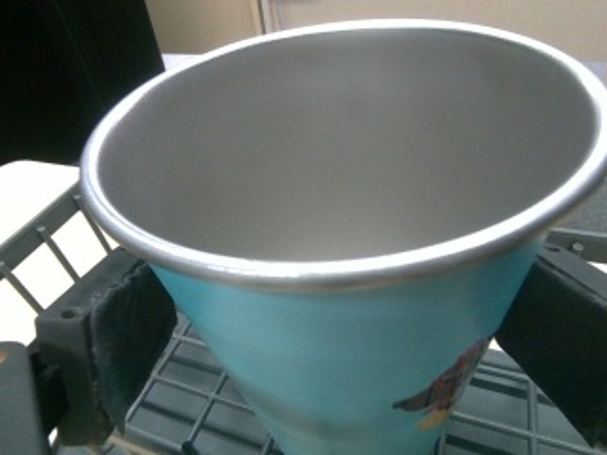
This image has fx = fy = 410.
- the turquoise steel cup near <348, 237> camera depth: 13.0 centimetres
- foreground pick, the point at <135, 359> vs the point at <162, 383>: the point at <135, 359>
- the point at <120, 127> depth from viewpoint: 7.2 centimetres
- foreground pick, the point at <156, 433> vs the point at <372, 124>: the point at <372, 124>
- estimated depth of the point at <57, 237>: 31.4 centimetres
- the point at <552, 296> range from camera: 7.6 centimetres
- Distance (the point at <135, 359>, the point at <162, 383>): 12.4 centimetres
